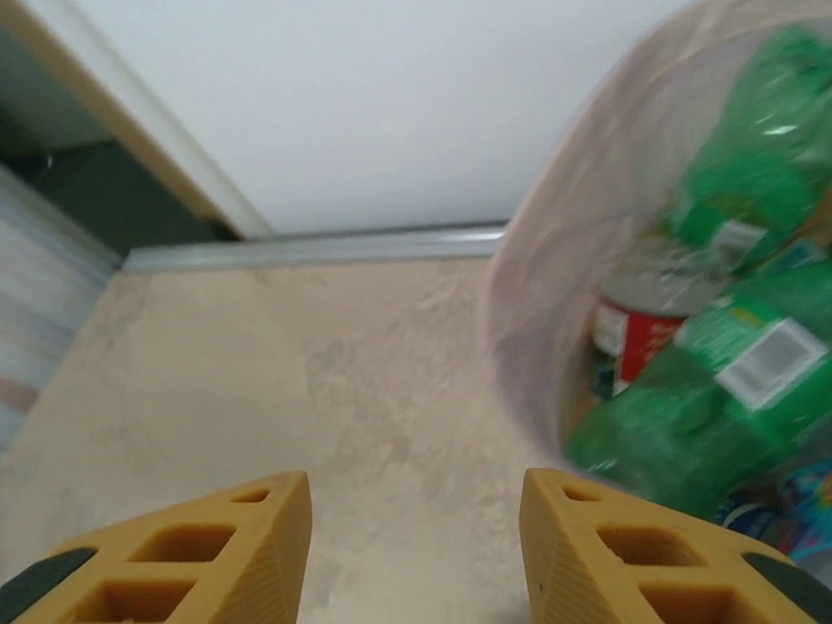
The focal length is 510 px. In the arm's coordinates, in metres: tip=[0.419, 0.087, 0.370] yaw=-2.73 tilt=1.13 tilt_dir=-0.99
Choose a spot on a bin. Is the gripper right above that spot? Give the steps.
Bin: at (527, 299)
Where the gripper would land: below the picture
Offset right in the picture ≈ 0.017 m
Offset up in the picture ≈ 0.099 m
Picture right, in the arm's axes = (cos(yaw), sin(yaw)) = (cos(-2.73), sin(-2.73)) = (-0.916, -0.400)
Picture up, in the arm's axes = (-sin(yaw), cos(yaw)) = (0.400, -0.916)
Move = offset right · picture right + offset up · picture up = 0.017 · (-0.916, -0.400) + 0.099 · (0.400, -0.916) = (0.024, -0.097) m
Goal = tip + move = (0.419, 0.087) + (0.024, -0.097) = (0.443, -0.010) m
Length of the move = √(0.024² + (-0.097)²) = 0.100 m
Lined up (within 0.02 m)? 0.100 ≥ 0.02, so no
